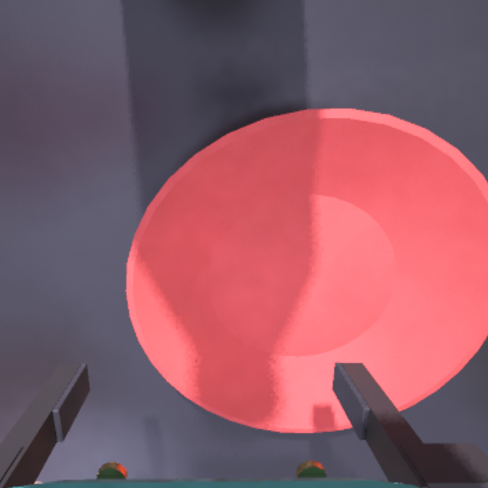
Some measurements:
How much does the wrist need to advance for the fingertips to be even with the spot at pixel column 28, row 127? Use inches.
2.5 inches
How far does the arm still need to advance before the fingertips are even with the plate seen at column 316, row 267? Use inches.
2.3 inches
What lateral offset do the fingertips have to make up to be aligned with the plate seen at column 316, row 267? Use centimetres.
right: 5.1 centimetres
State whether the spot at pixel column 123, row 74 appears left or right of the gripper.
left
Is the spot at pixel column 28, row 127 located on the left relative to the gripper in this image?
yes
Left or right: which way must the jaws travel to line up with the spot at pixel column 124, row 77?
left
